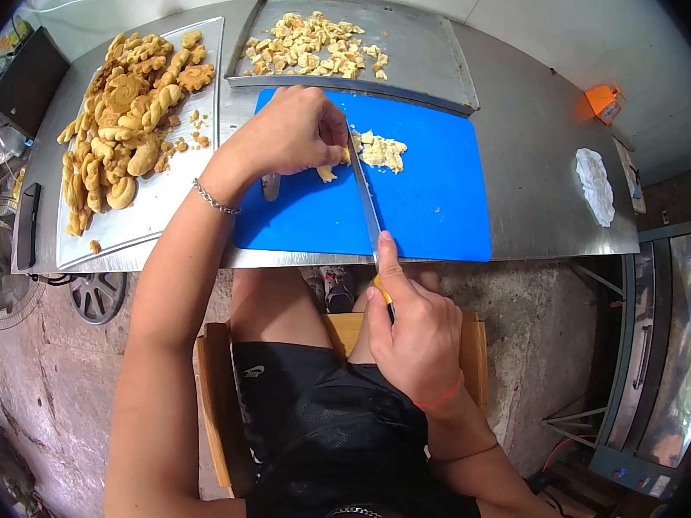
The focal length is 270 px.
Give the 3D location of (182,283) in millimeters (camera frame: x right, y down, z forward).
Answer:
(-156, 23, 221)

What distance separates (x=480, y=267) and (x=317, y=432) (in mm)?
1153

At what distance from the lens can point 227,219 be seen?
23.8 centimetres

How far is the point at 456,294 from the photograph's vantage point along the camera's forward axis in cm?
120.6

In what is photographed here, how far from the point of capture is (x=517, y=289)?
4.151ft

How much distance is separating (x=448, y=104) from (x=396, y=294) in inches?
12.92

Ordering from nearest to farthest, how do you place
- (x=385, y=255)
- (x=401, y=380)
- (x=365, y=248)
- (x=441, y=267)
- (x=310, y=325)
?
(x=401, y=380), (x=385, y=255), (x=365, y=248), (x=310, y=325), (x=441, y=267)

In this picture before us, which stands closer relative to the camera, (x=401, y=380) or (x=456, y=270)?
(x=401, y=380)

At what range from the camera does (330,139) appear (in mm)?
302

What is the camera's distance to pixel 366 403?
0.387 m

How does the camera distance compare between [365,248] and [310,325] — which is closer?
[365,248]

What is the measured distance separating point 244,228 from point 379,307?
17.6 centimetres

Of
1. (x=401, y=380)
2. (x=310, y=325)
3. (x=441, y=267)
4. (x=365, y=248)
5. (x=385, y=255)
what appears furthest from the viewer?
(x=441, y=267)

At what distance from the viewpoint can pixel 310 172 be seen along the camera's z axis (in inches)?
12.13

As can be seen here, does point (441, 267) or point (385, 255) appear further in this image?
point (441, 267)

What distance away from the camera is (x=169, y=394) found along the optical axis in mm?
192

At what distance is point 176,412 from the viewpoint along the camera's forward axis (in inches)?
7.37

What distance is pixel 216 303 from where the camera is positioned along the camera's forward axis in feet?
3.283

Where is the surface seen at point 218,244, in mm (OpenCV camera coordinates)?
(-129, -14, 248)

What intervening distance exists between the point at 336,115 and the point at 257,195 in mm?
131

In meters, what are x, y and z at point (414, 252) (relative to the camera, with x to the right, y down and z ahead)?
(0.086, -0.008, 0.323)

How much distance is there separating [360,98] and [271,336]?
0.423 metres

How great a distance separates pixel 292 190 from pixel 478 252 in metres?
0.260
